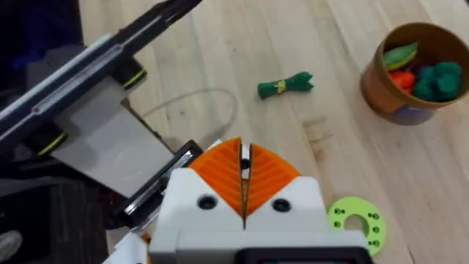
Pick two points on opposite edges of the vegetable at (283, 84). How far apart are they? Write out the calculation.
Real size ≈ 9.4 cm
Endpoints: (257, 90), (309, 80)
Apparent size = √((309 - 257)² + (90 - 80)²) = 53 px
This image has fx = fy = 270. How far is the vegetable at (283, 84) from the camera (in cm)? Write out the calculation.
Depth = focal length · real size / apparent size = 270 · 9.4 / 53 = 47.9 cm
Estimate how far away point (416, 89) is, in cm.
41.3
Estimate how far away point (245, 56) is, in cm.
51.7
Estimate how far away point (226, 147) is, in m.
0.173
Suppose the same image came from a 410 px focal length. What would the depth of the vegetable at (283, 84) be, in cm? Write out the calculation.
Depth = focal length · real size / apparent size = 410 · 9.4 / 53 = 72.7 cm
